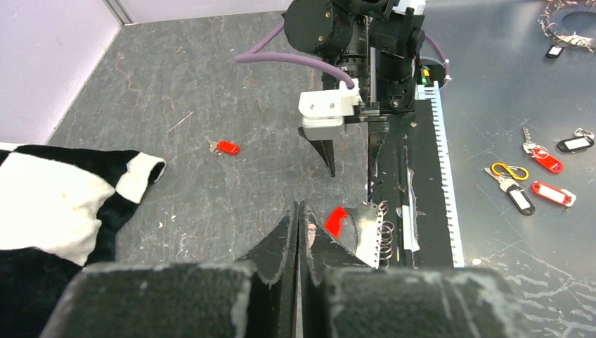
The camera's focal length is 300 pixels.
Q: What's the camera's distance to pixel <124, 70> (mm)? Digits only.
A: 770
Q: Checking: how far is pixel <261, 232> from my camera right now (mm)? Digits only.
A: 488
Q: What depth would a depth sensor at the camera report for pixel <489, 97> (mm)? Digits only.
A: 550
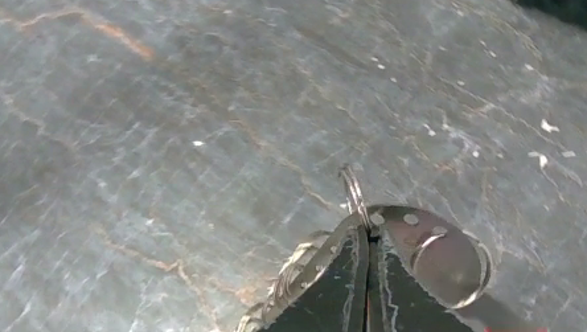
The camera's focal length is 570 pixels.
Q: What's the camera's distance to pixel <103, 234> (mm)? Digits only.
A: 368
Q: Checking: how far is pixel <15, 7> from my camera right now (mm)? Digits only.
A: 457
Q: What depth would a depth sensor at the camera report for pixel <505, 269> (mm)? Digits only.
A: 318
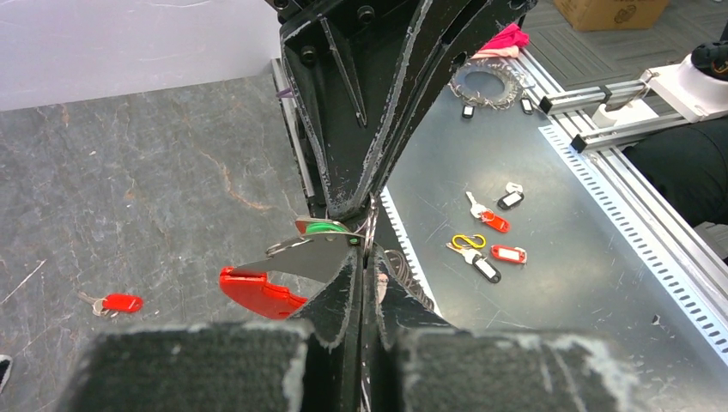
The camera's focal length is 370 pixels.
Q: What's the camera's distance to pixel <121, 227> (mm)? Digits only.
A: 544
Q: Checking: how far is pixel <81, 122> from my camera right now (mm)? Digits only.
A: 662
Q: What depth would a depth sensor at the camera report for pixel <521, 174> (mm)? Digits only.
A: 649
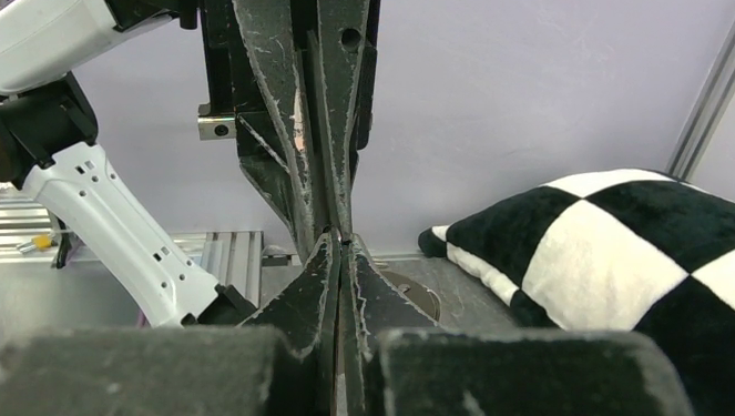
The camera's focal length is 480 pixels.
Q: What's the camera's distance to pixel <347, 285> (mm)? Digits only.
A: 104
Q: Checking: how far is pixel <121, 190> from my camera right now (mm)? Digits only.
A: 440
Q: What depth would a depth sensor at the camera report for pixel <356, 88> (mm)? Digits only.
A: 166
